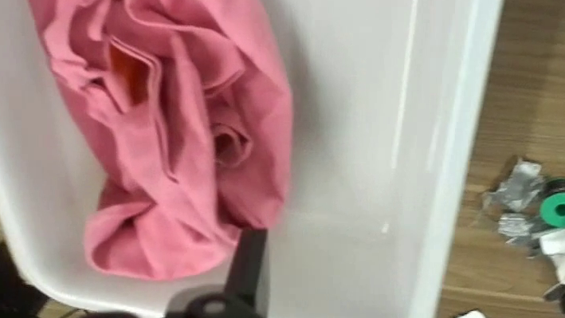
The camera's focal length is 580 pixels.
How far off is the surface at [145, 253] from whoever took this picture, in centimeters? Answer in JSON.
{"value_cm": 40}
